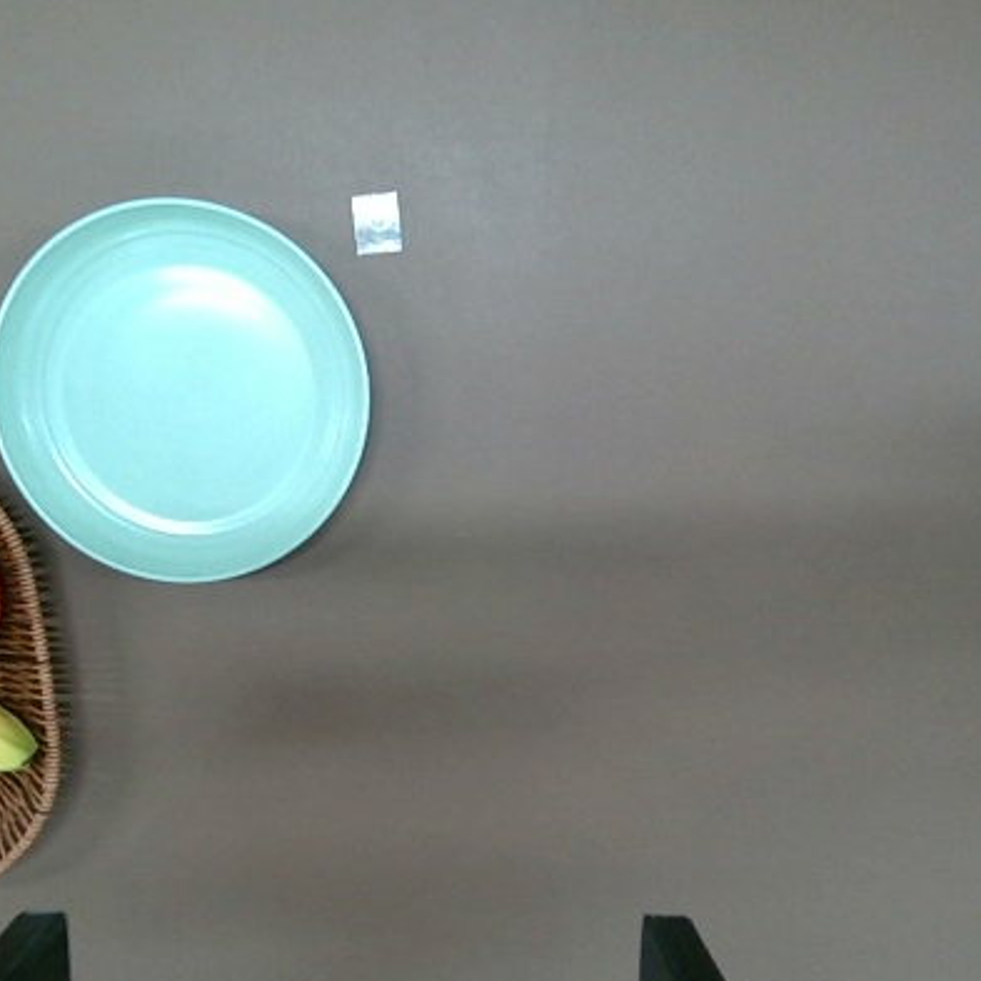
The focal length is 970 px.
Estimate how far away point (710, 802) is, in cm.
58.2
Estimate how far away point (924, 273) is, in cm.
51.5
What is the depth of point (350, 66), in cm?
49.0
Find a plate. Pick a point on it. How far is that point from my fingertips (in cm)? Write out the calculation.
Where the fingertips would meet: pixel (359, 935), depth: about 16.4 cm
Plate: pixel (175, 373), depth: about 51.8 cm
Forward = object depth - fingertip depth = 51.8 - 16.4 = 35.4 cm
Right of the fingertips: about -12.0 cm
Down from the fingertips: about -16.8 cm
Straight-line distance = sqrt(forward^2 + right^2 + down^2) = sqrt(35.4^2 + (-12.0)^2 + (-16.8)^2) = 41.0 cm
